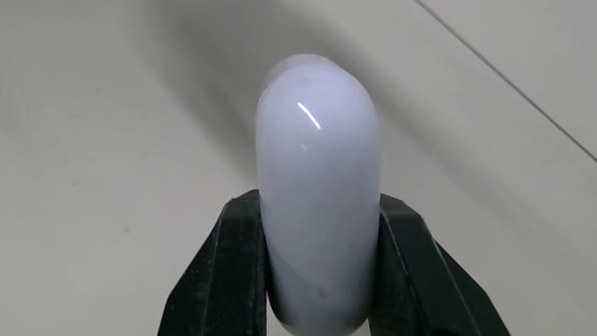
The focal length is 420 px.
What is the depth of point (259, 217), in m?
0.08
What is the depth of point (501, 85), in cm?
24.0
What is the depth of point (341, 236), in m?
0.07
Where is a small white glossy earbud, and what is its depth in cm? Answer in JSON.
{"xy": [319, 129], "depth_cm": 6.7}
